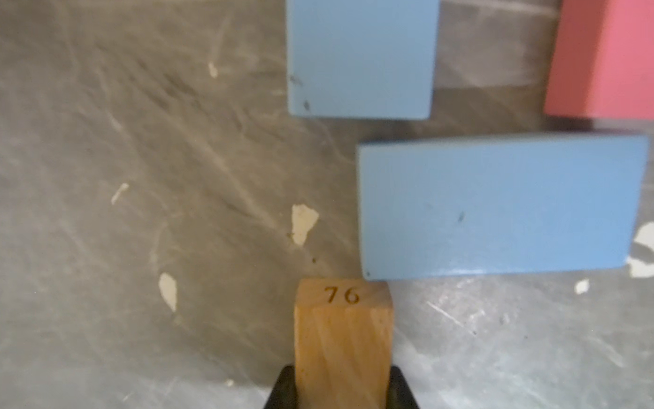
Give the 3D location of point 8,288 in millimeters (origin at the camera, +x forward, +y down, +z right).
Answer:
(94, 23, -93)

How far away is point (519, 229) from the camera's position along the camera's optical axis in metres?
0.07

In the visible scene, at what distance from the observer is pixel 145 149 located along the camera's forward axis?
82 mm

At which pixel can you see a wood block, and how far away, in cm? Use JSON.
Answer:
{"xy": [342, 323], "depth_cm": 7.4}

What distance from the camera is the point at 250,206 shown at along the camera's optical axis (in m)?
0.09

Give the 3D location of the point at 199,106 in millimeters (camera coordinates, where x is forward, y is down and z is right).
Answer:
(79, -23, -31)

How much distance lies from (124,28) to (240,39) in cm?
2.7

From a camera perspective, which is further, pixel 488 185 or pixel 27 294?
pixel 27 294

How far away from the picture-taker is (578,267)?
7.1cm

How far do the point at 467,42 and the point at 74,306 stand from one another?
0.13m

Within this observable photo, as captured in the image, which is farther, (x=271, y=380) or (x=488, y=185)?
(x=271, y=380)

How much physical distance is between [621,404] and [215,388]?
0.438 ft

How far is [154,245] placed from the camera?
89 mm

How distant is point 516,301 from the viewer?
0.301 feet

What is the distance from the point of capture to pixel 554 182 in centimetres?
6.6

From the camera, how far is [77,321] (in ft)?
0.32

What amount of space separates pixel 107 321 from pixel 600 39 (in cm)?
13.9
